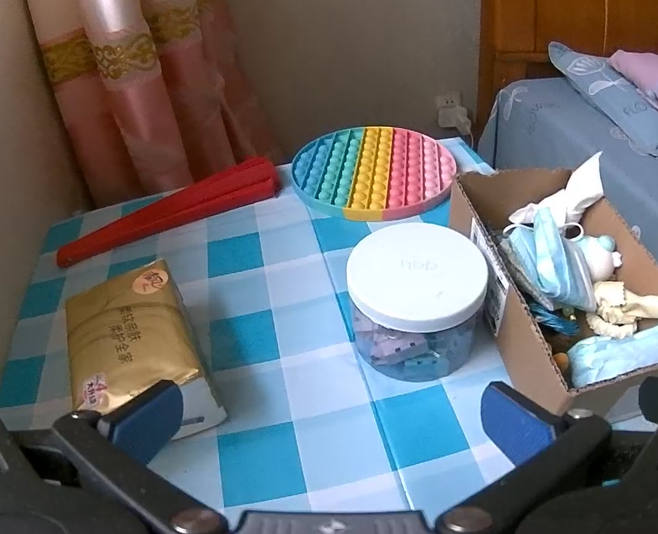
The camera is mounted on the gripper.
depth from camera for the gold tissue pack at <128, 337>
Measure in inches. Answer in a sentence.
I'd estimate 11.5 inches.

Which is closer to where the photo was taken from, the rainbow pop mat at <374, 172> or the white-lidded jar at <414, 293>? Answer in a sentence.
It's the white-lidded jar.

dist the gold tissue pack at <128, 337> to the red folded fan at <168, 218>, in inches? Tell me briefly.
Approximately 8.6 inches.

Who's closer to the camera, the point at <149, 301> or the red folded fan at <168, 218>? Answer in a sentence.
I'd say the point at <149, 301>.

